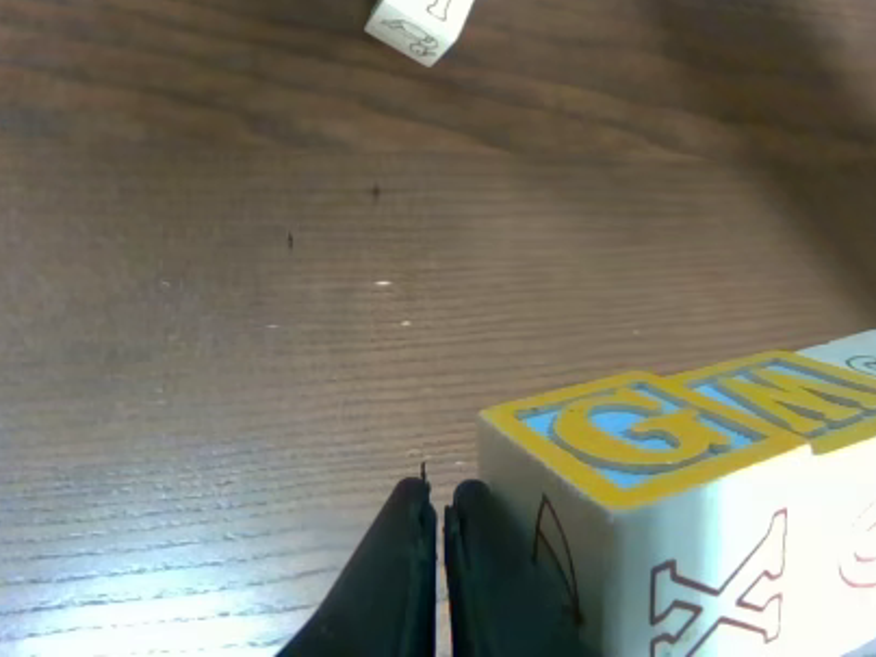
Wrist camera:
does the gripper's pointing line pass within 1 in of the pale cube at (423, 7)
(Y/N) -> N
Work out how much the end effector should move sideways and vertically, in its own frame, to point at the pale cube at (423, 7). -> 0.7 cm left, 4.5 cm up
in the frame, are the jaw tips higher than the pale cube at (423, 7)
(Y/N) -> N
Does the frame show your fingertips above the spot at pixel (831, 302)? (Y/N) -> N
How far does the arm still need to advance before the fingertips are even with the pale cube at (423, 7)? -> about 19.8 cm
